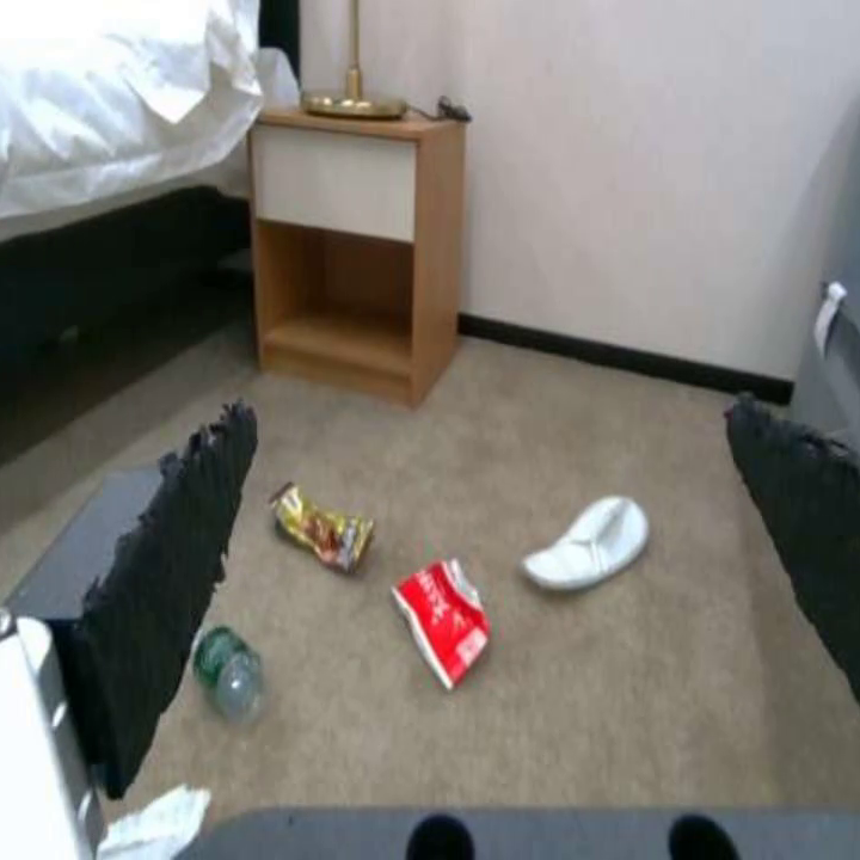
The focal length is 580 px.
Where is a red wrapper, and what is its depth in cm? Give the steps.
Position in the image: (444, 618)
Opposite edges: (423, 569), (471, 666)
Size in the image = √((471 − 423)² + (666 − 569)²) = 108 px
Physical size ≈ 14.7 cm
Depth = focal length × physical size ÷ size in the image = 580 × 14.7 ÷ 108 = 78.9 cm
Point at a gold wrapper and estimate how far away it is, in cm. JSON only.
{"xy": [324, 524], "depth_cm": 92.2}
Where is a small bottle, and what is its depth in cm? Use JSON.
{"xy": [229, 671], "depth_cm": 66.0}
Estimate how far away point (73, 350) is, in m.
1.39
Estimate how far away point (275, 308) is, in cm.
136.2
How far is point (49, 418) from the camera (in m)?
1.16
